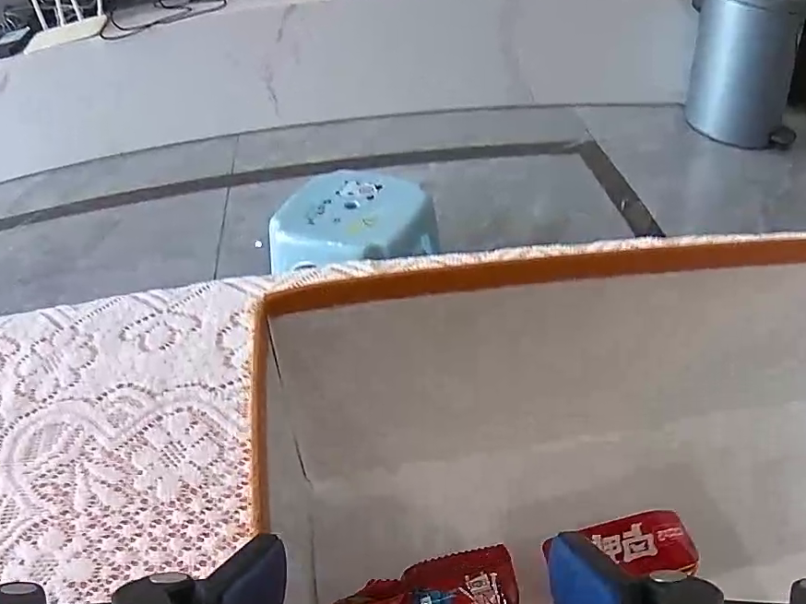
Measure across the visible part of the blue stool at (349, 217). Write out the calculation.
Real size ≈ 24.4 cm
Endpoints: (267, 228), (433, 206)
Size in pixels = √((433 − 267)² + (228 − 206)²) = 167 px
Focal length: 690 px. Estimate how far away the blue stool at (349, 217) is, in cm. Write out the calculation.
Distance = focal length × real size / size in pixels = 690 × 24.4 / 167 = 100.8 cm
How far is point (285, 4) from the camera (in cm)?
131.2
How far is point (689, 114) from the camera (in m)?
1.508
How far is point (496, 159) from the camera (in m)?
1.383
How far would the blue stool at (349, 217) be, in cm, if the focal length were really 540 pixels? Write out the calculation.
Distance = focal length × real size / size in pixels = 540 × 24.4 / 167 = 78.9 cm
